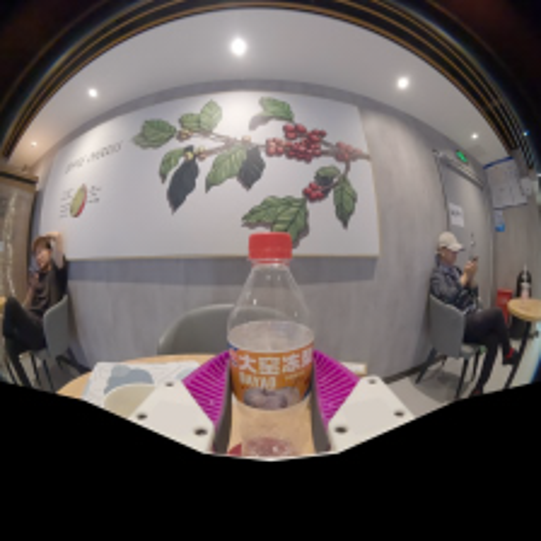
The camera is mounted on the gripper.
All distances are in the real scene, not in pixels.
point (274, 155)–point (240, 167) distance	223 mm.
distance camera to point (324, 240)	1220 mm.
camera-to-point (240, 167) distance	1151 mm.
